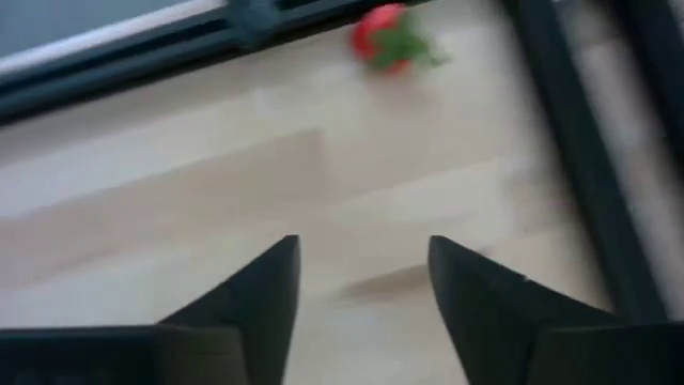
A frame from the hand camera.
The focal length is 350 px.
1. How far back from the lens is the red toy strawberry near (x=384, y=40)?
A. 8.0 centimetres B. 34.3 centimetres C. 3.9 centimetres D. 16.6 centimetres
D
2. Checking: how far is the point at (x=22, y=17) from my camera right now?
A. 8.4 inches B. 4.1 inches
A
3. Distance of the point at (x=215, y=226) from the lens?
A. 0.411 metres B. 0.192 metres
B
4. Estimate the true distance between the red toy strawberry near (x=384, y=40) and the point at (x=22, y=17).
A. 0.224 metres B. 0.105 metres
A
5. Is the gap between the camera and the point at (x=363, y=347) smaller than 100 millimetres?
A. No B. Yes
A
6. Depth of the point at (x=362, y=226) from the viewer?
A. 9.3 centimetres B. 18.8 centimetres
B
